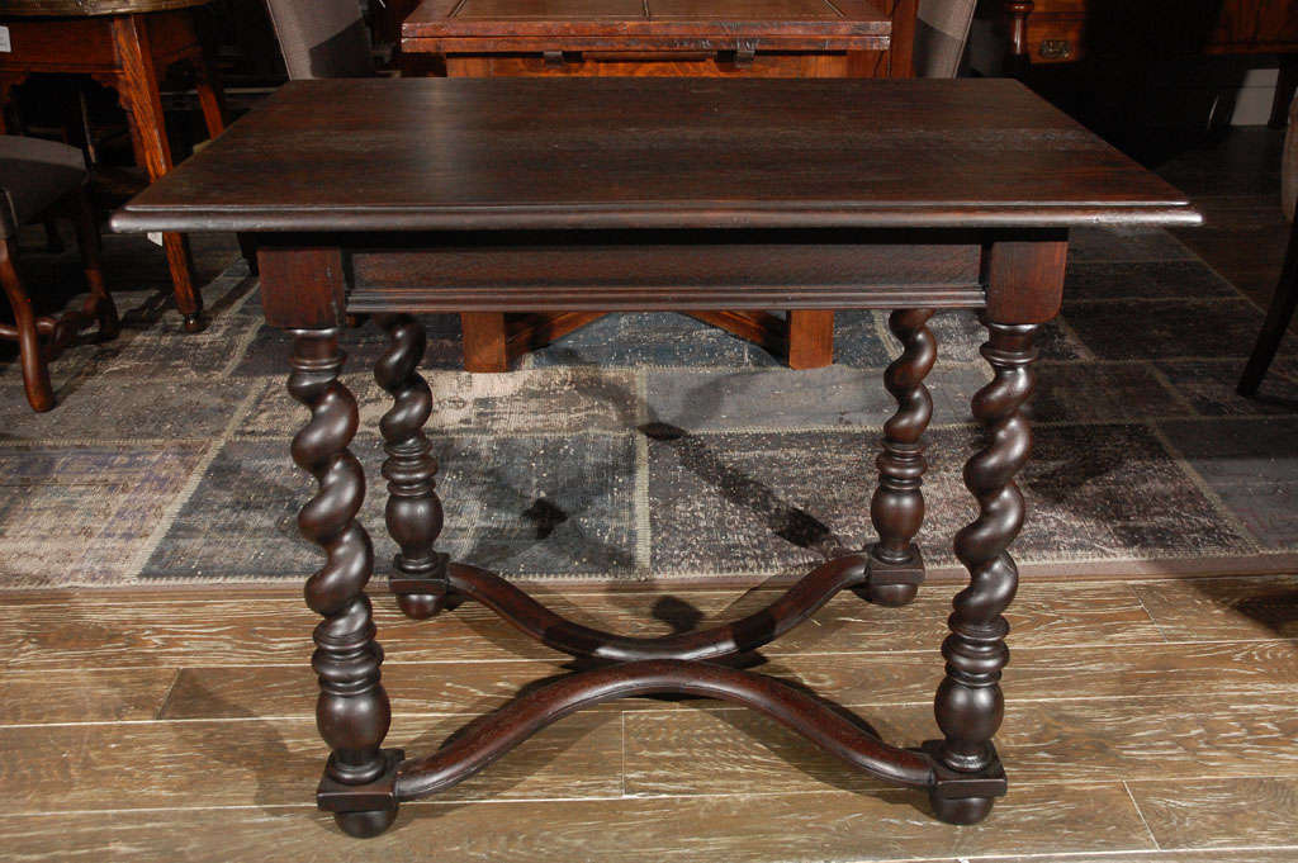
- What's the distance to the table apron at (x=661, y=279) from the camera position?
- about 1803 mm
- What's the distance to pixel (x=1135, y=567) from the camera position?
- about 2489 mm
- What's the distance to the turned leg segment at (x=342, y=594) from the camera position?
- about 1894 mm
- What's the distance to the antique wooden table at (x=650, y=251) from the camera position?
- about 1786 mm
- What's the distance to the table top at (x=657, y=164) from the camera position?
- about 1867 mm
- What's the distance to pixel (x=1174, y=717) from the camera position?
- about 2192 mm
